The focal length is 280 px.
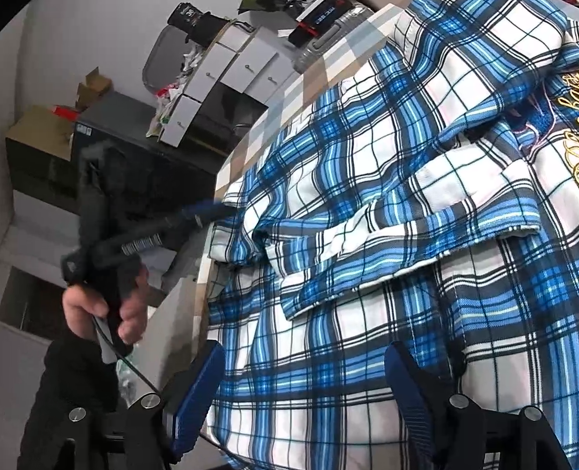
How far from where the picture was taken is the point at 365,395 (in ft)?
0.492

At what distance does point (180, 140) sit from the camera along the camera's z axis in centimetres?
177.0

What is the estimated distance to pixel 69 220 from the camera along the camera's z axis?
7.600 ft

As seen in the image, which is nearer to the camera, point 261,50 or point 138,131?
point 261,50

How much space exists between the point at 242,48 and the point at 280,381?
161.0 centimetres

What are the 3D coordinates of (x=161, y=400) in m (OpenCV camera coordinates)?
(-0.041, 0.050, 0.068)

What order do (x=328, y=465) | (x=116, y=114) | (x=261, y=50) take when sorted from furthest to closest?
(x=116, y=114) → (x=261, y=50) → (x=328, y=465)

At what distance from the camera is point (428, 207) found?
6.29 inches

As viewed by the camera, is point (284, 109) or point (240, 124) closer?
point (284, 109)

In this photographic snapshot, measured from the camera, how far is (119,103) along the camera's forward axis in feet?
5.700

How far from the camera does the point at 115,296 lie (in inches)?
8.69

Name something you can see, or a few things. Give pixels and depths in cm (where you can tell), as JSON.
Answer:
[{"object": "blue-and-white plaid shirt", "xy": [409, 239], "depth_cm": 15.7}, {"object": "folded sleeve", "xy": [386, 252]}]

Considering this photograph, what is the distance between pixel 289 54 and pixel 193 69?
0.597 m

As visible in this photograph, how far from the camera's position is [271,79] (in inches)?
56.40

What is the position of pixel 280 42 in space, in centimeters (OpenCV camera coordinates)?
(-7.1, -114.6, 133.9)

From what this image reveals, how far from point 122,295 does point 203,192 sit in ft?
6.613

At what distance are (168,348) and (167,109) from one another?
5.446 ft

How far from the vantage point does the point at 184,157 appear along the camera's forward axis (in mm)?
1881
